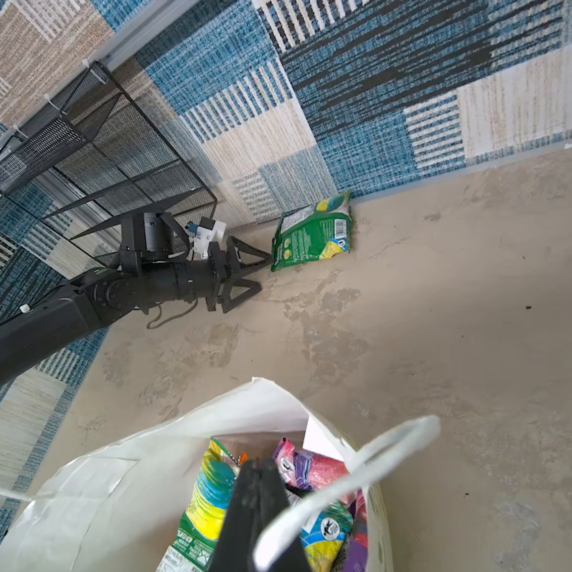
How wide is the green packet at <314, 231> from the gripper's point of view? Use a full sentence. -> To fit around the green packet at <314, 231>, the fingers should spread 14.7 centimetres.
